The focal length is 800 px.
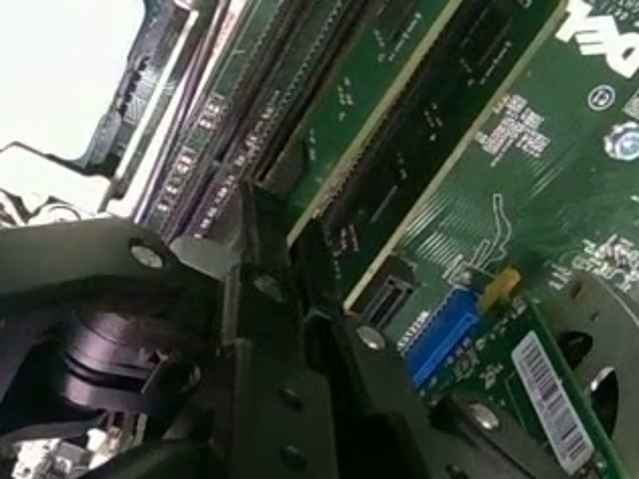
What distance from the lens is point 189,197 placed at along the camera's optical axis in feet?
0.577

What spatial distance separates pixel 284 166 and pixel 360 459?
8.1 centimetres

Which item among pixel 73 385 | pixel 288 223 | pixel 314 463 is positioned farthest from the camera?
pixel 288 223

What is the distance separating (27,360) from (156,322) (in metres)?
0.019

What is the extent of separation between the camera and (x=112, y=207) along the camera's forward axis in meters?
0.173

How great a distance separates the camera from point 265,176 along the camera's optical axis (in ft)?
0.573

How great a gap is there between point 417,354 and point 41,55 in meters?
0.110

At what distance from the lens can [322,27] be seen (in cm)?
16.0

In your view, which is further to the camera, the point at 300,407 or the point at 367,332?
the point at 367,332

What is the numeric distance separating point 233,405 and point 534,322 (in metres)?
0.095

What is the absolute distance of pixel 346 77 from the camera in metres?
0.160

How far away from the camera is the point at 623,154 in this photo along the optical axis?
177 mm

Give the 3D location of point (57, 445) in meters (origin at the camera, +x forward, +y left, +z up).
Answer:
(0.212, 0.072, -0.057)

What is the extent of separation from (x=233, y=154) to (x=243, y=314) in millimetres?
67

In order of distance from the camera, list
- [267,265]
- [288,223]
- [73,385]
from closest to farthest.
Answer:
1. [73,385]
2. [267,265]
3. [288,223]

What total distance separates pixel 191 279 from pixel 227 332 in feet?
0.050

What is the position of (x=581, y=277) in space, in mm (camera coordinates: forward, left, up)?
(166, -51, -8)

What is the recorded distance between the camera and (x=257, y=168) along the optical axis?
0.174 metres

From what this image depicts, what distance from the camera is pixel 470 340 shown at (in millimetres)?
184

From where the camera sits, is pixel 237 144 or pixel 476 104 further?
pixel 237 144

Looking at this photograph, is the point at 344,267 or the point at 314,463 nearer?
the point at 314,463

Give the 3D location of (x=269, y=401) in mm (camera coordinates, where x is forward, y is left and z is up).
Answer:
(90, 6, -18)

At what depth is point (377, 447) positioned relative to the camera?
10.1cm
